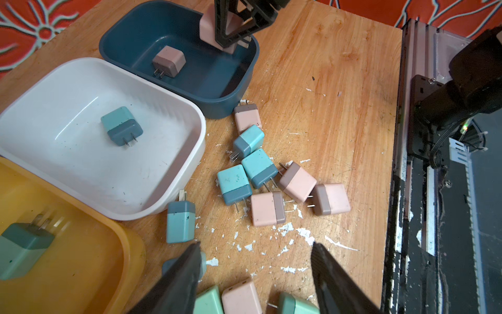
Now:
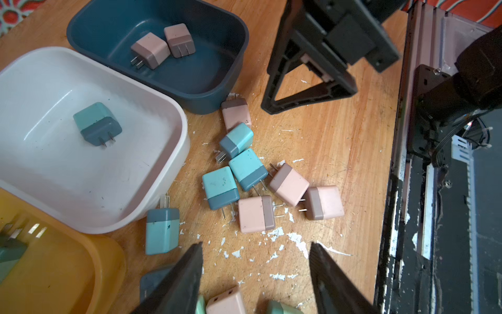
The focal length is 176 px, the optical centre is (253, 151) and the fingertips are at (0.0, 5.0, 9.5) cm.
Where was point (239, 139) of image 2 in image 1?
[251, 139]
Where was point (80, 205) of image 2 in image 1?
[105, 199]
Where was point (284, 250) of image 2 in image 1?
[294, 245]
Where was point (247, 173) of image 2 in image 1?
[259, 171]
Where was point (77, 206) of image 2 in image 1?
[102, 200]
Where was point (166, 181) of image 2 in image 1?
[185, 176]
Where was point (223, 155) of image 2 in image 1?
[236, 155]
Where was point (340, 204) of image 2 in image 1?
[346, 200]
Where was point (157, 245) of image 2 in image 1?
[177, 234]
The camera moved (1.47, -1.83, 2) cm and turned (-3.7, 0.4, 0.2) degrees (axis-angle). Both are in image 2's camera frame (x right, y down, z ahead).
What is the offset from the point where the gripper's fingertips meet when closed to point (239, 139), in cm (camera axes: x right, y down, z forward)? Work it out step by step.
Same point in image 1: (251, 139)
Lens distortion: small
With the camera's turn undone = (251, 139) rotated by (3.7, -0.4, -0.2) degrees = (250, 128)
Disparity in x = 250 - 239 = 11 px
Pixels from centre = 250 - 253 = -3 px
Depth = (focal length * move right - pixels from centre * move ahead) / disparity = (176 * 1.47 - (-3) * 2) / 11 = (258.72 - (-6)) / 11 = 264.72 / 11 = 24.1 cm
Right of the camera = (x - centre x) * depth / focal length = (239 - 253) * 24.1 / 176 = -1.9 cm
Down from the camera = (y - centre y) * depth / focal length = (139 - 151) * 24.1 / 176 = -1.6 cm
From the fingertips = (right, down, depth) - fingertips = (-1.9, -1.6, 24.1) - (0.0, 5.0, 9.5) = (-1.9, -6.6, 14.6) cm
Between the fingers? no
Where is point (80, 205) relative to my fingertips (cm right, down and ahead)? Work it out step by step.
Same point in image 1: (105, 199)
Lens distortion: small
With the camera's turn undone = (105, 199) rotated by (3.7, -0.4, -0.2) degrees = (105, 188)
Disparity in x = 105 - 80 = 25 px
Pixels from centre = 105 - 253 = -148 px
Depth = (focal length * move right - pixels from centre * move ahead) / disparity = (176 * 1.47 - (-148) * 2) / 25 = (258.72 - (-296)) / 25 = 554.72 / 25 = 22.2 cm
Right of the camera ≈ -22.0 cm
Down from the camera ≈ 6.4 cm
From the fingertips = (right, down, depth) - fingertips = (-22.0, 6.4, 22.2) - (0.0, 5.0, 9.5) = (-22.0, 1.4, 12.7) cm
Between the fingers? no
